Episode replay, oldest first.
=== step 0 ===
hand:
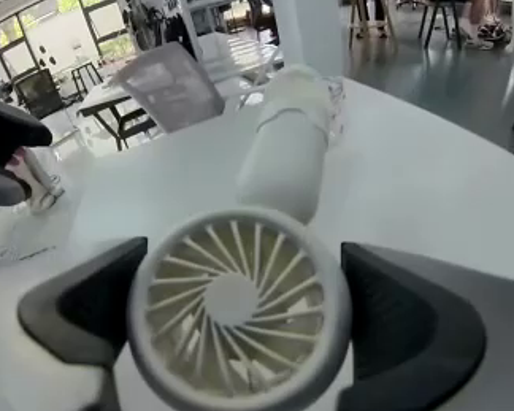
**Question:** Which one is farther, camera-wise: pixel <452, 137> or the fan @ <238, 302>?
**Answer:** Pixel <452, 137>.

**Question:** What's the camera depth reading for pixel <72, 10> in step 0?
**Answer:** 2.789 m.

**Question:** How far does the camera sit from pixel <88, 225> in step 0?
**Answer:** 0.317 m.

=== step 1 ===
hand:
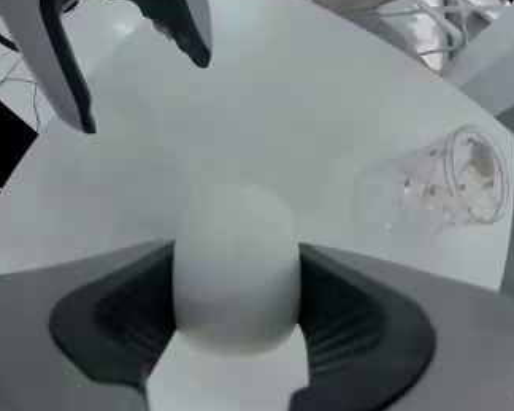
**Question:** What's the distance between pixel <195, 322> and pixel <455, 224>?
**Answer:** 0.231 m.

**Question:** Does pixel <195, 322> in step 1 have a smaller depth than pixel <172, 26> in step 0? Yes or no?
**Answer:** Yes.

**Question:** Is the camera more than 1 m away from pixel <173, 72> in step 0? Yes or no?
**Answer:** No.

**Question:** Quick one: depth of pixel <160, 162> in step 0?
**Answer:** 0.395 m.

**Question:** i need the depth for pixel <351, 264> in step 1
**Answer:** 0.084 m.

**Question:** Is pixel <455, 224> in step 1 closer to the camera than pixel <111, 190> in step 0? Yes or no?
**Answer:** Yes.

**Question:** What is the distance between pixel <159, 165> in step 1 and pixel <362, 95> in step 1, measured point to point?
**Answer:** 0.250 m.

